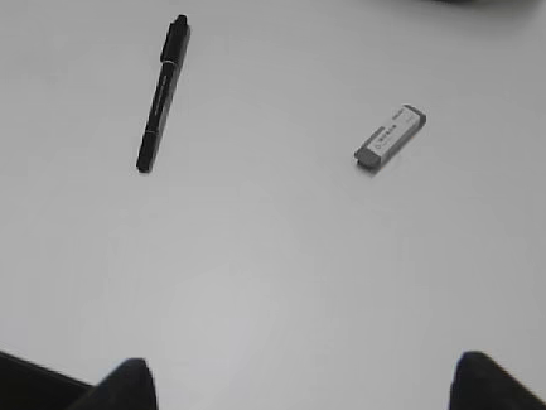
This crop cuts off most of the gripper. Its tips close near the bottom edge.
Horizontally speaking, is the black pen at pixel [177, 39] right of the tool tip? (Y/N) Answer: N
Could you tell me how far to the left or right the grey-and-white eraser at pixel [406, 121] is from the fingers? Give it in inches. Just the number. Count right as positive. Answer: 2.8
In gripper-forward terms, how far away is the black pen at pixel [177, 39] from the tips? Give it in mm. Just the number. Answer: 377
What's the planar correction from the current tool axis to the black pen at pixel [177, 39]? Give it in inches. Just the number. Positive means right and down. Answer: -3.4, -1.6
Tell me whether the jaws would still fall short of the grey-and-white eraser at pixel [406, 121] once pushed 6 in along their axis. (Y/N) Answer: Y
